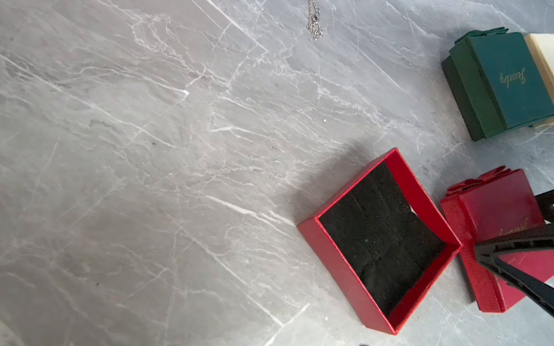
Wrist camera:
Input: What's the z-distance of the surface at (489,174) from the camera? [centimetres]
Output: It's about 23.5 cm away.
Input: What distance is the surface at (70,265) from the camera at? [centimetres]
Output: Estimated at 16.6 cm.
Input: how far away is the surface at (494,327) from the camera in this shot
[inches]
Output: Close to 9.0 in.
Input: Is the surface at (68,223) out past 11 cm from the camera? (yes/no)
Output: yes
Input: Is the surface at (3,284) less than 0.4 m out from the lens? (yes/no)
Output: yes
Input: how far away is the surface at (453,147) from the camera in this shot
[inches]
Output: Close to 10.6 in.
